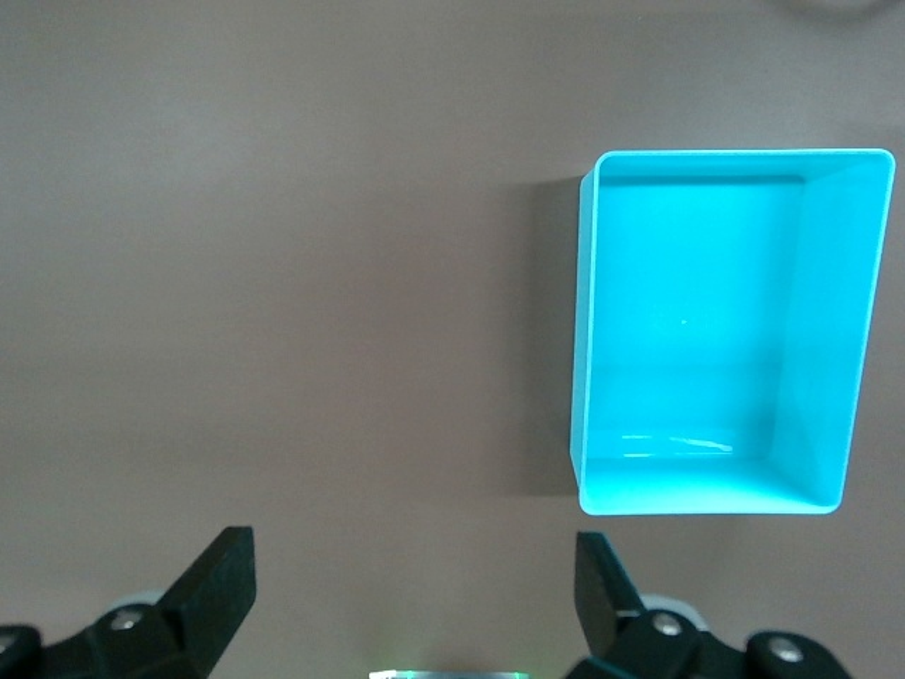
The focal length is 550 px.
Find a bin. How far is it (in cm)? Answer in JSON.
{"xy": [707, 327], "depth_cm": 56.7}
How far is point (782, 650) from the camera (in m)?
0.09
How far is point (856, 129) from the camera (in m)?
0.52
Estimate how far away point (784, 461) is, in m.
0.58
